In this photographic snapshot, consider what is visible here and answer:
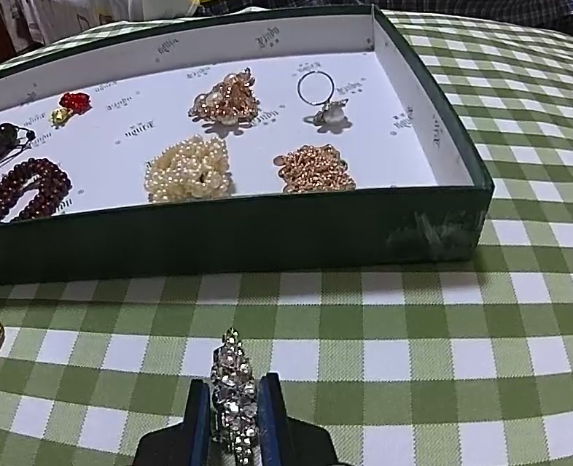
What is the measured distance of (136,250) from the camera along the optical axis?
15.2cm

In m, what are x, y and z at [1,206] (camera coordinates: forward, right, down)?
(0.201, -0.149, -0.018)

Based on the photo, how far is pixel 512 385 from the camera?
12.1 cm

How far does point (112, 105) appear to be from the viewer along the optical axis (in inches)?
10.91

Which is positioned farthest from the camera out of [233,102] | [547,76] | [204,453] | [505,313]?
[547,76]

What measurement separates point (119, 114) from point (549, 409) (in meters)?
0.27

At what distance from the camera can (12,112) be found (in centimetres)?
30.5

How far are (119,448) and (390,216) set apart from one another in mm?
110

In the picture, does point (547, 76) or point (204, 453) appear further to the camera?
point (547, 76)

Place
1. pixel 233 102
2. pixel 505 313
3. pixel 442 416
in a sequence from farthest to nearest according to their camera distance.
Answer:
pixel 233 102
pixel 505 313
pixel 442 416

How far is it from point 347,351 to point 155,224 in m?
0.07

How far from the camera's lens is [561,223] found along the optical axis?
0.556 ft

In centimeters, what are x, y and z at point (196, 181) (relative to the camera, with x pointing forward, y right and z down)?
(17.9, -3.6, -2.1)

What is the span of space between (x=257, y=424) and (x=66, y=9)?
1.06m

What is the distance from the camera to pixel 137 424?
12.1 centimetres

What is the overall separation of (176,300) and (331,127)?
123mm

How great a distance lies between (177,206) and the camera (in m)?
0.14

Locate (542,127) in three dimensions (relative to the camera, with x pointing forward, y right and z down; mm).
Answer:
(225, 150, -64)

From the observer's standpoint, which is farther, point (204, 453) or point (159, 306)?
point (159, 306)

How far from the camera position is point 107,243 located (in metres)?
0.15

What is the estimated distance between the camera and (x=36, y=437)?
11.7 centimetres

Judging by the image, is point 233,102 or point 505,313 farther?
point 233,102

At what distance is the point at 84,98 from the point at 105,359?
0.21 m
